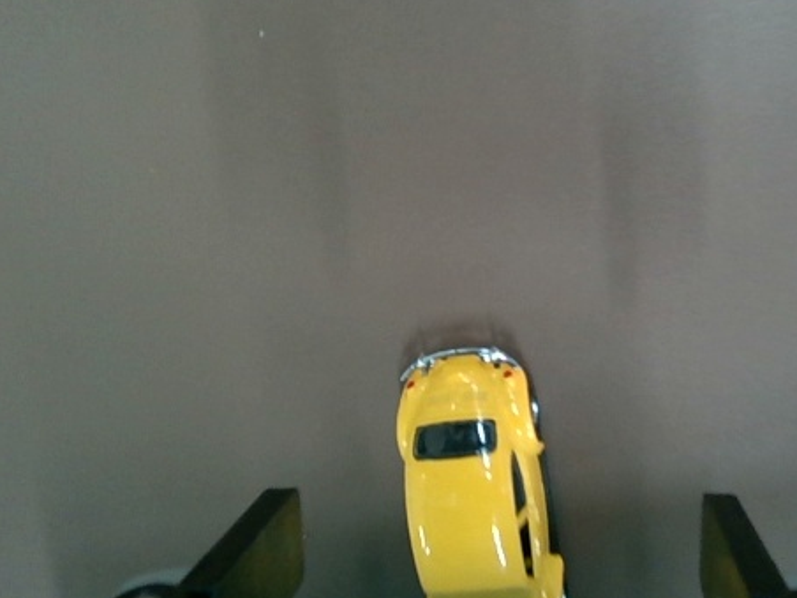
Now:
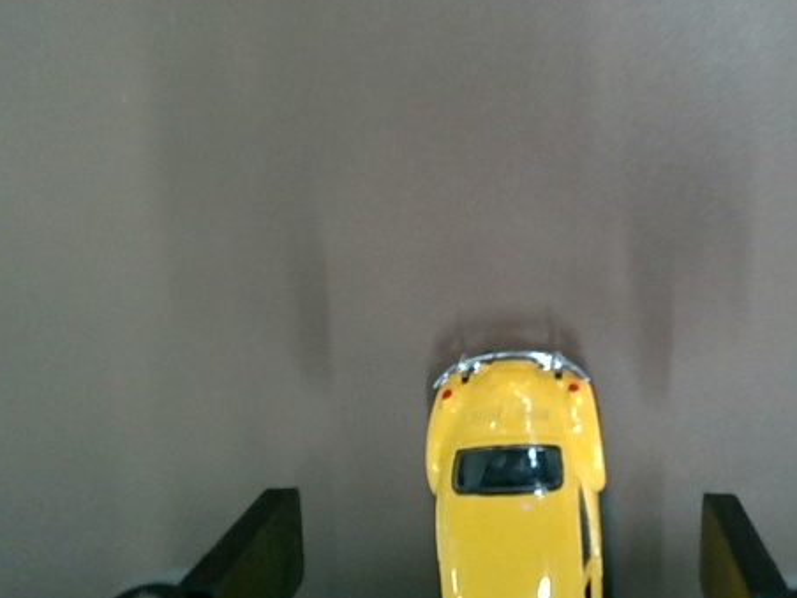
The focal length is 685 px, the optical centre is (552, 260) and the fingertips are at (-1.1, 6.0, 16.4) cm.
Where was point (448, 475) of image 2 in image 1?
[411, 446]
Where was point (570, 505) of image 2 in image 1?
[503, 465]
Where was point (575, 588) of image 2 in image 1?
[512, 531]
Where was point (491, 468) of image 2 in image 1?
[443, 439]
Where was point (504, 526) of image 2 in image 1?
[453, 483]
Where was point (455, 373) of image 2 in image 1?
[416, 368]
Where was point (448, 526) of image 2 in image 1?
[413, 488]
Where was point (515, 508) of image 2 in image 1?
[462, 469]
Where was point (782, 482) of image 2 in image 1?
[690, 441]
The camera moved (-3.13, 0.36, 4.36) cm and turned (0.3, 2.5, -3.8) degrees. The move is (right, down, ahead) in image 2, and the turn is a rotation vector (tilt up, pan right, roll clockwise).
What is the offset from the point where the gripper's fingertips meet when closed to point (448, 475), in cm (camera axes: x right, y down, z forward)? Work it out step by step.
In image 1: (411, 446)
Lens distortion: small
Without the rotation = (411, 446) rotated by (-0.3, -2.5, 3.8) degrees = (367, 441)
Parallax in x = 367 − 448 = -81 px
Pixels from centre = 367 − 552 = -185 px
Depth = (focal length × move right − pixels from centre × move ahead) ÷ parallax = (685 × (-3.13) − (-185) × 4.36) ÷ (-81) = (-2144.05 − (-806.6)) ÷ (-81) = -1337.45 ÷ (-81) = 16.5 cm
Right of the camera = (x − centre x) × depth ÷ focal length = (448 − 552) × 16.5 ÷ 685 = -2.5 cm
Down from the camera = (y − centre y) × depth ÷ focal length = (475 − 260) × 16.5 ÷ 685 = 5.2 cm
Offset = (right, down, depth) − fingertips = (-2.5, 5.2, 16.5) − (-1.1, 6.0, 16.4) = (-1.4, -0.8, 0.1) cm
If I closed now, would that point be between the fingertips? yes
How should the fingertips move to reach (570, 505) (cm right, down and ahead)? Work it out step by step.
In image 1: (503, 465)
Lens distortion: small
Without the rotation = (503, 465) rotated by (-0.3, -2.5, 3.8) degrees = (459, 465)
Parallax in x = 459 − 570 = -111 px
Pixels from centre = 459 − 552 = -93 px
Depth = (focal length × move right − pixels from centre × move ahead) ÷ parallax = (685 × (-3.13) − (-93) × 4.36) ÷ (-111) = (-2144.05 − (-405.48)) ÷ (-111) = -1738.57 ÷ (-111) = 15.7 cm
Right of the camera = (x − centre x) × depth ÷ focal length = (570 − 552) × 15.7 ÷ 685 = 0.4 cm
Down from the camera = (y − centre y) × depth ÷ focal length = (505 − 260) × 15.7 ÷ 685 = 5.6 cm
Offset = (right, down, depth) − fingertips = (0.4, 5.6, 15.7) − (-1.1, 6.0, 16.4) = (1.5, -0.4, -0.7) cm
If I closed now, would that point be between the fingertips? yes
